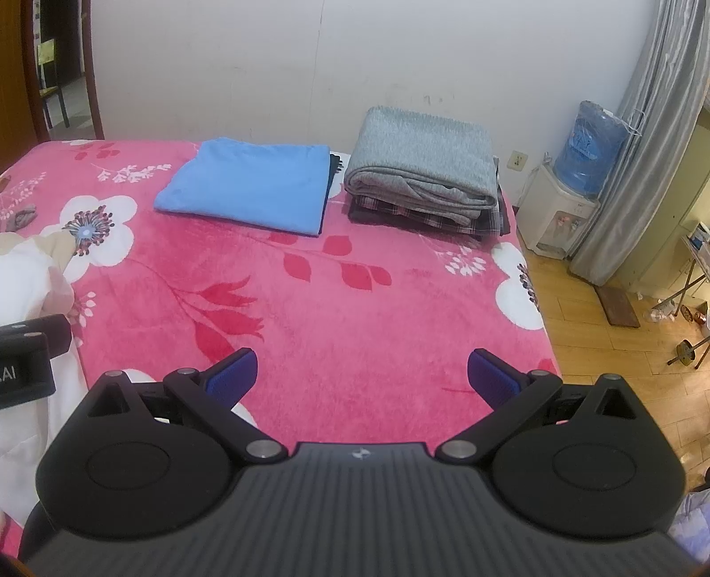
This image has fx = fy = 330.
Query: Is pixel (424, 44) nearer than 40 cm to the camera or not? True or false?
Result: False.
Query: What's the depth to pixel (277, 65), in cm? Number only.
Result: 114.2
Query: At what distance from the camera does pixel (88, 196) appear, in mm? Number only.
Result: 455
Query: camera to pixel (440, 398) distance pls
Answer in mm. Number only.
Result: 328
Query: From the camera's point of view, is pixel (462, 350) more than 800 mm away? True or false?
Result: False.
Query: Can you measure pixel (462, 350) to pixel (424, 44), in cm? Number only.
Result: 124.8
